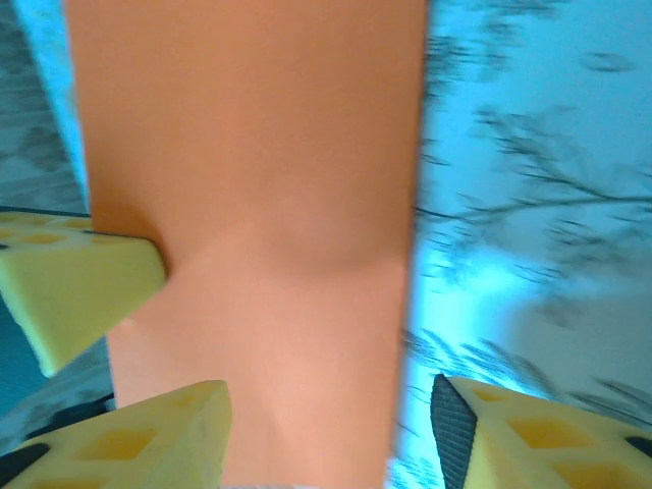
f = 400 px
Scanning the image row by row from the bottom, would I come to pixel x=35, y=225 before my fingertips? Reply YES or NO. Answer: NO.
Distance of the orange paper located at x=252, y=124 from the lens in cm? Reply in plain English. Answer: Along the camera's viewing axis, the orange paper is 10.2 centimetres out.
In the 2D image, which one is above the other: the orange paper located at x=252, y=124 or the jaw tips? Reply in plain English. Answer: In the 2D image, the orange paper located at x=252, y=124 is above the jaw tips.
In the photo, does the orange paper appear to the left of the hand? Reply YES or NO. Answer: YES
